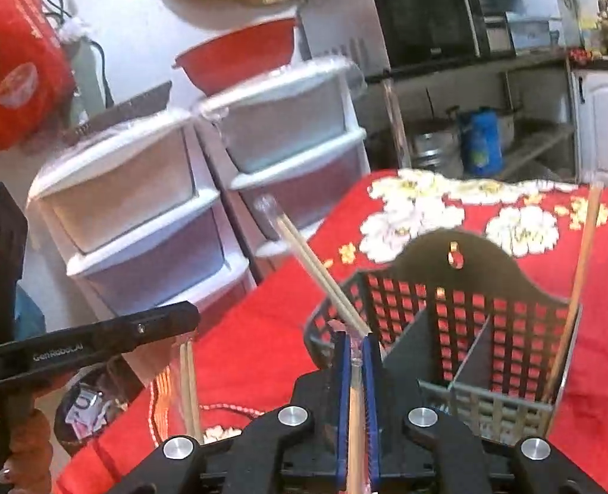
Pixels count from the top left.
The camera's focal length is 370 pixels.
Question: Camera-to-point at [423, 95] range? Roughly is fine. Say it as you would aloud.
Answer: one hundred twenty-nine centimetres

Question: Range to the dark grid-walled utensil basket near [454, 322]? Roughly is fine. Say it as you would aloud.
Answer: twenty-five centimetres

